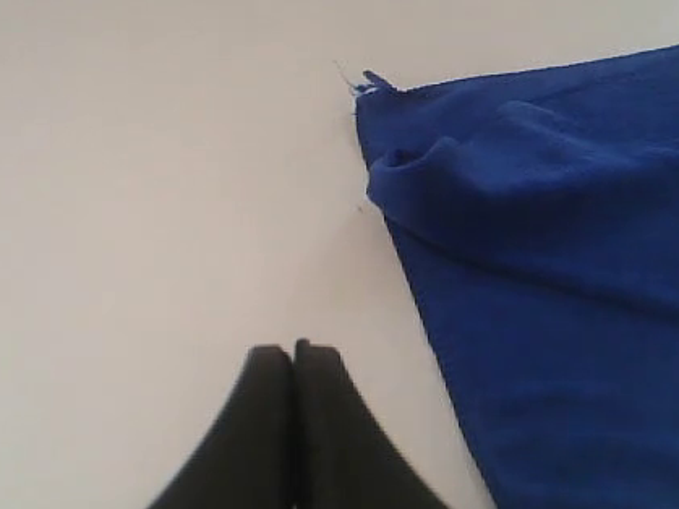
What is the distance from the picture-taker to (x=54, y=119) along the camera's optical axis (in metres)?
0.482

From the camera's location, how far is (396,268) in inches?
16.28

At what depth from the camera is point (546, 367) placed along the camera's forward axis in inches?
14.83

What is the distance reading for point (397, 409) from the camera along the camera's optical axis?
0.364 m

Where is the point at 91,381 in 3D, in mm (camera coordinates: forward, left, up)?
(367, 114, -59)

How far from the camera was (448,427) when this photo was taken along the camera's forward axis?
1.178ft

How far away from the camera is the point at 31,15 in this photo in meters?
0.552

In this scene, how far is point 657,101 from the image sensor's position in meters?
0.490

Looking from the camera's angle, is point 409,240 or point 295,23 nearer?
point 409,240

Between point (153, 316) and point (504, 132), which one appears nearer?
point (153, 316)

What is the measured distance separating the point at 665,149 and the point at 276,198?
0.701 feet

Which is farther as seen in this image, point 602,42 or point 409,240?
point 602,42

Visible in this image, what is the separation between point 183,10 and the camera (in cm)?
55.7

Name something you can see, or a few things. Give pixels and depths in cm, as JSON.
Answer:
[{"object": "towel", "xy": [592, 308], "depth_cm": 39.8}]

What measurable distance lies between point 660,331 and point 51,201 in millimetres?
320

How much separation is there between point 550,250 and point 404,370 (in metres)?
0.104

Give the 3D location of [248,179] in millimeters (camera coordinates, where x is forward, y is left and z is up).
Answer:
(453, 52, 43)

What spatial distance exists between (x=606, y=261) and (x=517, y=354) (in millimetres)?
75
